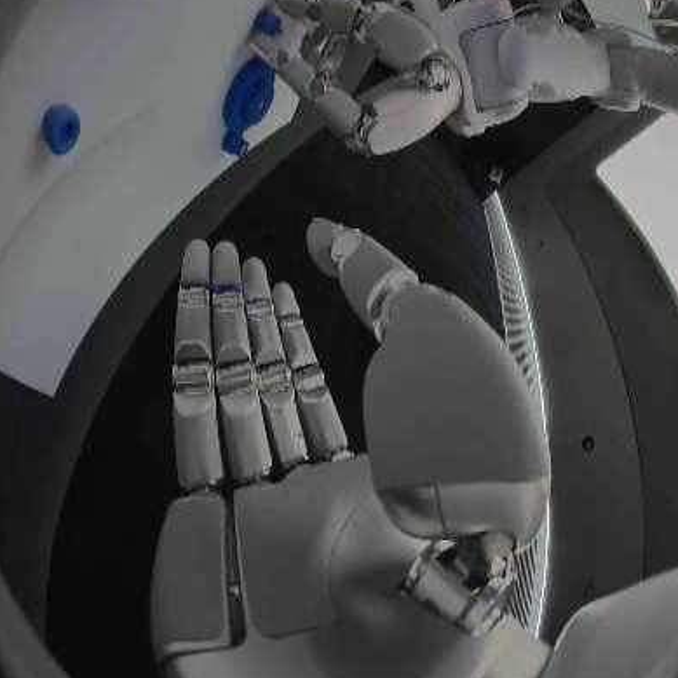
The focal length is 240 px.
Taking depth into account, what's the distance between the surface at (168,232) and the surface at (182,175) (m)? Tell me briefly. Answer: About 0.081 m.
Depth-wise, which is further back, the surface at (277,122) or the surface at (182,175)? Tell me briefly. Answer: Probably the surface at (277,122).
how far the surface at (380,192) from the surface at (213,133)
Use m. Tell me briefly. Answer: That's roughly 1.217 m.
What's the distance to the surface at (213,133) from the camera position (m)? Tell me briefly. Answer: Approximately 0.156 m.
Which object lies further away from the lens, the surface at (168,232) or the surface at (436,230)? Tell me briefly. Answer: I think the surface at (436,230).
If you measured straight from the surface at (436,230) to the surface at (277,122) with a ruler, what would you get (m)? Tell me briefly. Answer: About 1.451 m, straight-line.
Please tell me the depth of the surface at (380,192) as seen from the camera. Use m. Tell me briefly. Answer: 1.200 m, roughly.
